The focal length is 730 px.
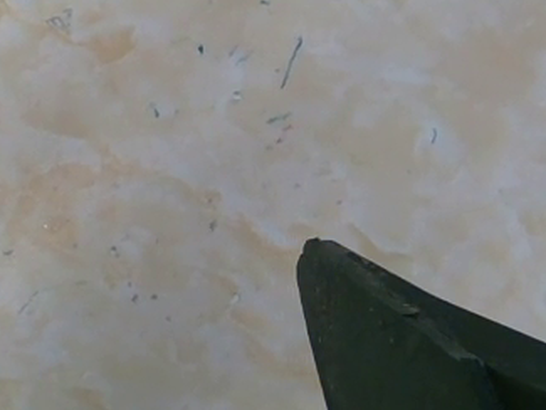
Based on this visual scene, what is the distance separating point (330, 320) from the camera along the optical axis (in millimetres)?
139

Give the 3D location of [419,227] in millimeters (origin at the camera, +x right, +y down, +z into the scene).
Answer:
(57, 9, 317)

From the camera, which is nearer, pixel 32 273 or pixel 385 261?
pixel 32 273

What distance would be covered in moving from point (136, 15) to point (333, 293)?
21.0 cm

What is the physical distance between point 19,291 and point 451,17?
0.219 meters

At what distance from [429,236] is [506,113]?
64 millimetres

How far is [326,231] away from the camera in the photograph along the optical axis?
309 mm

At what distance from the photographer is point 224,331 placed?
29.5cm

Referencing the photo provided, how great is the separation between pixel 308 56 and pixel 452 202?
0.084 m

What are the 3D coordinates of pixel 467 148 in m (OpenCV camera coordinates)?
(0.078, -0.024, 0.327)

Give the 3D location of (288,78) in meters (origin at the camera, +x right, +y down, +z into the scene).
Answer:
(0.006, -0.054, 0.317)

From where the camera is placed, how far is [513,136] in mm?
331

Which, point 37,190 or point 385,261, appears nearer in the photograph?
point 37,190

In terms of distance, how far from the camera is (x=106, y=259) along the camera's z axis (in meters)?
0.290

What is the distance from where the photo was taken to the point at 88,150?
295 millimetres

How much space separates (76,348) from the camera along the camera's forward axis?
0.926ft

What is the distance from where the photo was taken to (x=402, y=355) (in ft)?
0.358

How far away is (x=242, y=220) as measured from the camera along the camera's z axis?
303 mm

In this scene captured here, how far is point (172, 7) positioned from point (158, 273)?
115 millimetres

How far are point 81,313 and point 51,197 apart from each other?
0.160 feet

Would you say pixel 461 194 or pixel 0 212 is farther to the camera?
pixel 461 194
